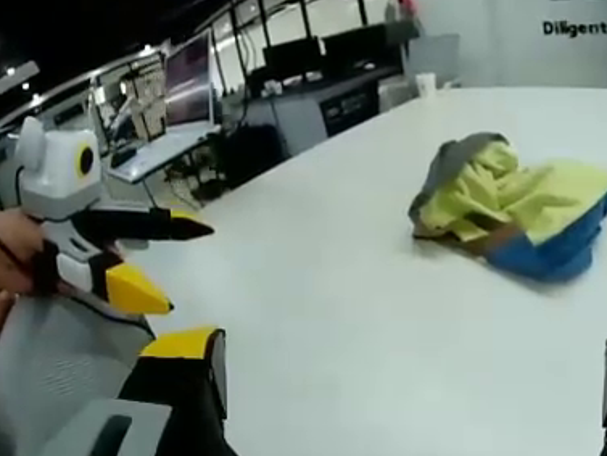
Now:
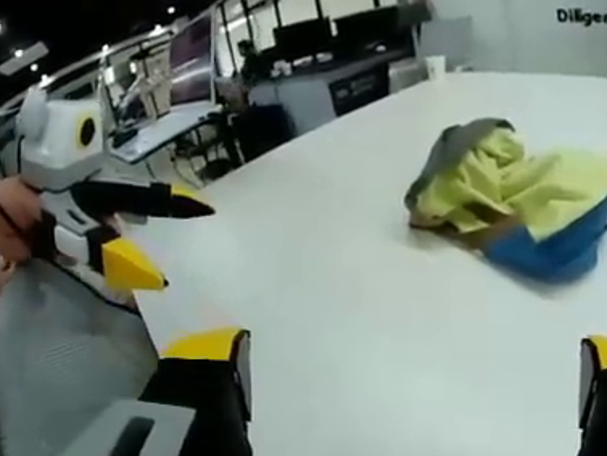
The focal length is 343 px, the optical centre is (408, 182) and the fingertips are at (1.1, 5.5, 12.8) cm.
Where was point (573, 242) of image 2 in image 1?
[569, 245]
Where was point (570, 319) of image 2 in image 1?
[571, 320]
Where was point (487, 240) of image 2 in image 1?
[488, 247]
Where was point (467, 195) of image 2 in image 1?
[467, 206]
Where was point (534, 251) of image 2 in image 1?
[533, 255]
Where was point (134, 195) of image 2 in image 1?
[134, 221]
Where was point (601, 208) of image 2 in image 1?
[593, 213]
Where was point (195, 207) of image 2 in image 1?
[196, 228]
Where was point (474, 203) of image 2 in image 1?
[473, 213]
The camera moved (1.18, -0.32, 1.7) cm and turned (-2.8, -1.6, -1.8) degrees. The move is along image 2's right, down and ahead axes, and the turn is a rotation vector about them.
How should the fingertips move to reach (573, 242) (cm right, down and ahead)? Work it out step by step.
Match in image 1: (569, 245)
Lens distortion: too large to triangulate
Depth ≈ 28.5 cm
Right of the camera ≈ 15.2 cm
Down from the camera ≈ 5.5 cm
From the fingertips = (right, down, depth) - fingertips = (15.2, 5.5, 28.5) - (1.1, 5.5, 12.8) = (14.1, 0.0, 15.7) cm
Between the fingers? no
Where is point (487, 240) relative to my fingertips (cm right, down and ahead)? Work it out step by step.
Match in image 1: (488, 247)
Lens distortion: small
With the camera's turn undone = (488, 247) rotated by (2.8, 1.6, 1.8) degrees = (496, 233)
Parallax in x = 496 - 487 = 9 px, too small to triangulate
Depth ≈ 31.1 cm
Right of the camera ≈ 7.3 cm
Down from the camera ≈ 5.4 cm
From the fingertips = (right, down, depth) - fingertips = (7.3, 5.4, 31.1) - (1.1, 5.5, 12.8) = (6.2, -0.1, 18.3) cm
Between the fingers? no
